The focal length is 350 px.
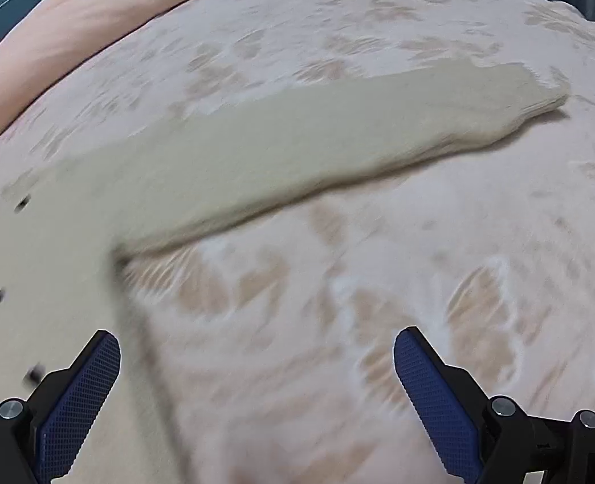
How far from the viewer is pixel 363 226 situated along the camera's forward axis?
23.0cm

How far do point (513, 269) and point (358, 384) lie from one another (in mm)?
116

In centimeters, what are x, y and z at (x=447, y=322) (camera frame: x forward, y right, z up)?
(17.9, 8.3, -4.4)

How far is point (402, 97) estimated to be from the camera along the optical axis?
1.002 feet

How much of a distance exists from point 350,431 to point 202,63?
1.625 feet

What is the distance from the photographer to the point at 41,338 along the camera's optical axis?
0.228 meters

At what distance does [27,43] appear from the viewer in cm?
61.5

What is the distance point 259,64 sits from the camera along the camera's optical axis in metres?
0.412

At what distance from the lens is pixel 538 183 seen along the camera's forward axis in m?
0.216

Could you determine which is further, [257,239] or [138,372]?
[257,239]

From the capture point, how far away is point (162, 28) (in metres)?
0.672

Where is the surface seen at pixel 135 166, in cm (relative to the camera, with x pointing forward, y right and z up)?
(33.2, -16.5, 7.8)

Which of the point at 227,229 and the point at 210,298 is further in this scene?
the point at 227,229

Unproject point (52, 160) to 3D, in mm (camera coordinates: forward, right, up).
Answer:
(407, -347, 117)

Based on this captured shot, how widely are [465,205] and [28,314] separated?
367 millimetres

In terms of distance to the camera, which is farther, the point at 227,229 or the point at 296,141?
the point at 296,141

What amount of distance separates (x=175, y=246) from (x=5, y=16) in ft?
5.561

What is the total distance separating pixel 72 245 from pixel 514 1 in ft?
2.390

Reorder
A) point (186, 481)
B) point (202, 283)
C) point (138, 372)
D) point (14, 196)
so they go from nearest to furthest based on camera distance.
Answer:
point (186, 481), point (138, 372), point (202, 283), point (14, 196)

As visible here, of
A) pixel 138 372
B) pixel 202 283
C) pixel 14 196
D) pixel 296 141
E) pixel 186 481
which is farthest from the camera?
pixel 14 196

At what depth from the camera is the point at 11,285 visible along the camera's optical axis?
10.77 inches

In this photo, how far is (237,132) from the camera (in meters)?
0.326

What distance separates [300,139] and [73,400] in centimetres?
26.8
